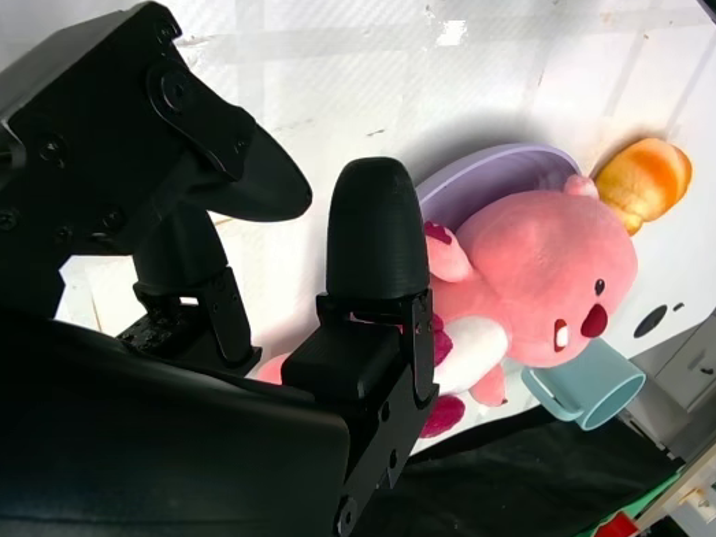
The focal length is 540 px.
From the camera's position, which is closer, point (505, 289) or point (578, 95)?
point (505, 289)

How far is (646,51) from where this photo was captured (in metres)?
0.36

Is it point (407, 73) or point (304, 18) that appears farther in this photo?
point (407, 73)

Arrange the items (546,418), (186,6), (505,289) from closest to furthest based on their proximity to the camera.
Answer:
(186,6), (505,289), (546,418)

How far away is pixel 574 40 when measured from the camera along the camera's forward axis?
322 millimetres

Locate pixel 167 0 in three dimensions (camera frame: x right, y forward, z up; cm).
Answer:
(-7.0, 20.4, 9.9)

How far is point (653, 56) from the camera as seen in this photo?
1.211 feet

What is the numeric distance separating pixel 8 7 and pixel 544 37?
258 mm

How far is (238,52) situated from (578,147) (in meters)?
0.26

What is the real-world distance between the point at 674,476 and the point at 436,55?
1.13m

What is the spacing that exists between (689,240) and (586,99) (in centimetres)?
33.6

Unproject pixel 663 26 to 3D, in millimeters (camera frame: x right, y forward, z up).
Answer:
(200, 355, 158)

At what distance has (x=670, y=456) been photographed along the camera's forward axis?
1.11 metres

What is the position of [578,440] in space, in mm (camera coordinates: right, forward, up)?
(439, 1050, -342)

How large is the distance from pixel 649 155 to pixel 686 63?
69 mm

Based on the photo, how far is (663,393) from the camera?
1986 millimetres

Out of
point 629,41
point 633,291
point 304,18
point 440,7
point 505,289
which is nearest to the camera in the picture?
point 304,18

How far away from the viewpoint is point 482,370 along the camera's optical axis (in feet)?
1.02

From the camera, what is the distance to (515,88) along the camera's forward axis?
0.32 m

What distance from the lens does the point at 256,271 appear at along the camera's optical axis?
1.013 ft

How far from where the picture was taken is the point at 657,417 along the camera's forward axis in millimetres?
2014

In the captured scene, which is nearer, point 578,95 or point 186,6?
point 186,6

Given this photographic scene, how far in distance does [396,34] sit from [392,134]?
53 mm
